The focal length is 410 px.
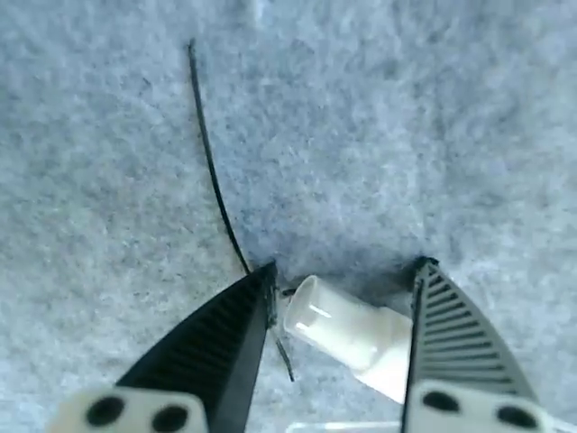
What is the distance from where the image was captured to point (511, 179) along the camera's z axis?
0.320 ft

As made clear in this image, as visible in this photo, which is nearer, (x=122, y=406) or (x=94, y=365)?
(x=122, y=406)

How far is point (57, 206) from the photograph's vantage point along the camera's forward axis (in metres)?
0.116

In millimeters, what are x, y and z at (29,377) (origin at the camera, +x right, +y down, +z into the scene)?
(-98, 61, 154)

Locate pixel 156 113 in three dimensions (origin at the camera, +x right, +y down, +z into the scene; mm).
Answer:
(-32, -25, 100)

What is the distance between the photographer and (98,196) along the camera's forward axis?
11.3 centimetres

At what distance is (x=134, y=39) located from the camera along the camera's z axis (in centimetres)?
9.2

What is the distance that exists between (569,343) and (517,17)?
3.63 inches

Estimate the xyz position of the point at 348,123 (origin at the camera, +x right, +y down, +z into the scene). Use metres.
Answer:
(0.014, -0.022, 0.096)

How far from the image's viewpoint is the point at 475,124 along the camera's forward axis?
92 mm

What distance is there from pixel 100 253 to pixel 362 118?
0.085 metres

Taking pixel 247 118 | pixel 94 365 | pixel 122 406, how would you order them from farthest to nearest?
pixel 94 365 > pixel 247 118 > pixel 122 406

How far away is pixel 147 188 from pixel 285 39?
0.174 feet

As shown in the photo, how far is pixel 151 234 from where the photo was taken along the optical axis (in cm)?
11.7

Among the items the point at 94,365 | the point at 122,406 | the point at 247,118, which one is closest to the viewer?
the point at 122,406

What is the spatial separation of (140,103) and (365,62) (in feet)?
0.177

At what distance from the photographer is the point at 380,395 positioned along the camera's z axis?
0.451 feet

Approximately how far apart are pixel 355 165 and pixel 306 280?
0.120 feet

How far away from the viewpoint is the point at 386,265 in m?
0.113

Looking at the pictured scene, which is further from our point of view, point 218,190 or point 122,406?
point 218,190

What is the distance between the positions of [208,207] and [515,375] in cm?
8.0

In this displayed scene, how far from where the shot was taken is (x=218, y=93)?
96 mm
